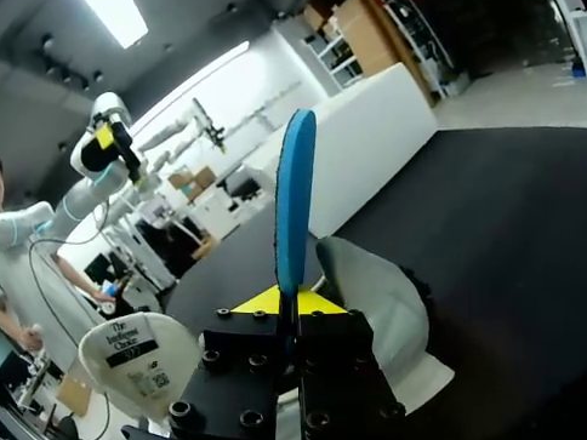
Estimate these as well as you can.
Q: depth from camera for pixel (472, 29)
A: About 2305 mm
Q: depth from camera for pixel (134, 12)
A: About 1262 mm
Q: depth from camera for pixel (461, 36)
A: About 2301 mm
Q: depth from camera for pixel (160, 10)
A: About 2370 mm
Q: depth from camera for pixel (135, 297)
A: About 2193 mm
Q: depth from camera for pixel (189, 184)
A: About 4028 mm
